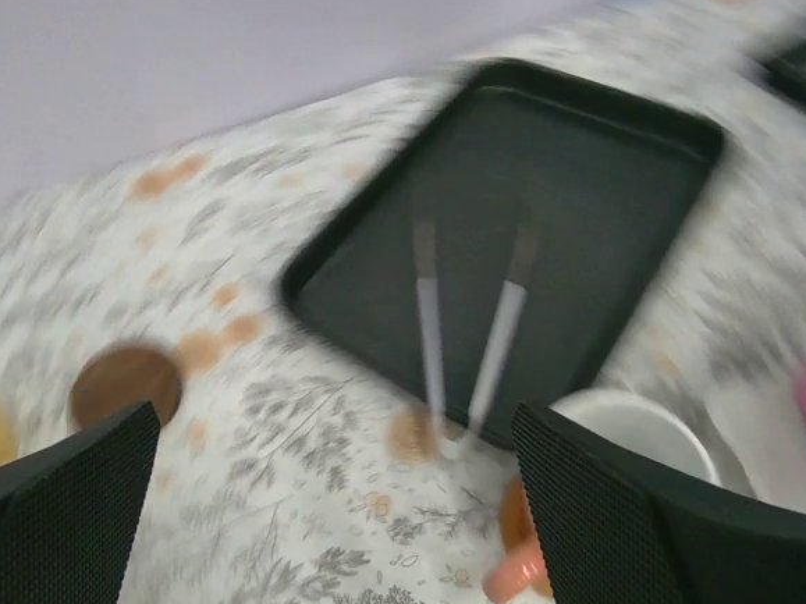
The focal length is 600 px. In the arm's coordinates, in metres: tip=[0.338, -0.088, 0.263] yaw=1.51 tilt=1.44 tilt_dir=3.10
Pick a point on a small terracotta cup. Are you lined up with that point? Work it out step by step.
Small terracotta cup: pixel (518, 572)
Where the gripper would land if it went straight down: (409, 586)
Gap right in the image: about 0.057 m
Gap up in the image: about -0.010 m, after correcting for the viewing angle (in raw pixels, the point is above the landing spot)
Image right, in the arm's axes = (cos(yaw), sin(yaw)) = (cos(1.51), sin(1.51)) = (0.061, 0.998)
Image up, in the arm's axes = (-sin(yaw), cos(yaw)) = (-0.998, 0.061)
Move = gap right * image right + gap up * image up = 0.057 * (0.061, 0.998) + (-0.010) * (-0.998, 0.061) = (0.013, 0.056) m
Target = tip + move = (0.338, -0.088) + (0.013, 0.056) = (0.351, -0.032) m
Distance to move = sqrt(0.013^2 + 0.056^2) = 0.057 m
Lined up (within 0.02 m)? 0.057 >= 0.02, so no
